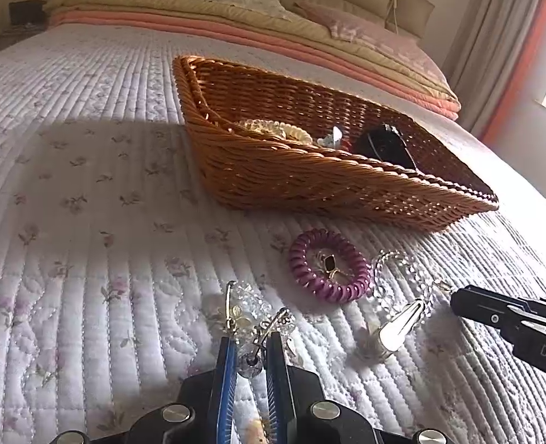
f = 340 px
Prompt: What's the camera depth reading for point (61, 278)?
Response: 0.135 m

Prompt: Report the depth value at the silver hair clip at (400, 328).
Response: 0.173 m

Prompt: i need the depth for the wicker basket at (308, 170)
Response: 0.191 m

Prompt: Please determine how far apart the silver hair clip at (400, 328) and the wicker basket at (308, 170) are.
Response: 0.101 m

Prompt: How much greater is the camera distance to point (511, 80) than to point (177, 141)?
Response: 1.322 m

